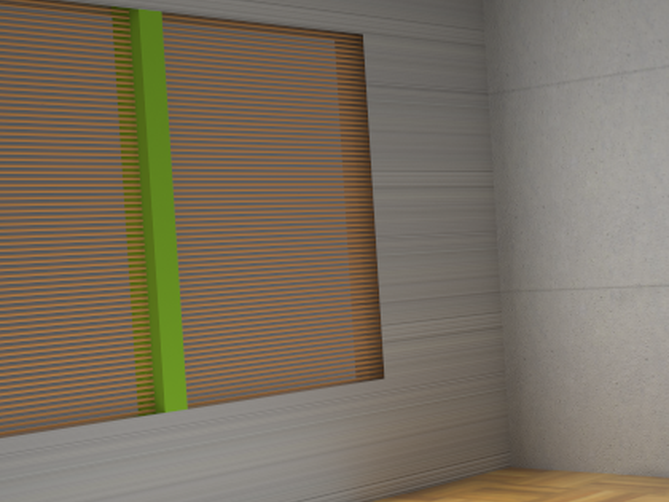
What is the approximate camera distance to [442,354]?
8.24 metres

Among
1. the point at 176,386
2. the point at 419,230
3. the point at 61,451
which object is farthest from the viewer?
the point at 419,230

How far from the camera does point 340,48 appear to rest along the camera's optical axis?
8.10m

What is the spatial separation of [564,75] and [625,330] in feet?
5.07

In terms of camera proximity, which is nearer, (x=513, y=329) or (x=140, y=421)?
(x=140, y=421)

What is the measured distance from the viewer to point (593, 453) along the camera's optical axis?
8.20 meters

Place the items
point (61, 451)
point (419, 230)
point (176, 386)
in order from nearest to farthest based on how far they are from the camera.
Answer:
point (61, 451)
point (176, 386)
point (419, 230)

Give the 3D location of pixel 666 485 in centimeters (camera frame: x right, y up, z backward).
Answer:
(182, -129, -759)

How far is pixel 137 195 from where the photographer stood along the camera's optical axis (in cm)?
690

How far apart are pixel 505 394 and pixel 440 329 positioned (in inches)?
28.6

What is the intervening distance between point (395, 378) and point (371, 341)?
0.25 metres

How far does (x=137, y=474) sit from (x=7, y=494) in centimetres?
69

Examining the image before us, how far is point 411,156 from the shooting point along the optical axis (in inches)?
321

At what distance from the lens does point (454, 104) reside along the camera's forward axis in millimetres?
8439

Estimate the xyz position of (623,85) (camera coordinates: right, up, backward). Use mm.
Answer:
(1650, 946, -7956)

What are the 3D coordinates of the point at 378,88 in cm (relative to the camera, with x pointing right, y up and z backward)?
(25, 92, -797)

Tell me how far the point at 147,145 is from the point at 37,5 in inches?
32.0

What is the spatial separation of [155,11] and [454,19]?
2.24 m

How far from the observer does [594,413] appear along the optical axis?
26.8ft

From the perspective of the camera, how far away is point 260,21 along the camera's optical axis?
7376 millimetres

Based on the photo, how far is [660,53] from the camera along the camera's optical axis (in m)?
7.78
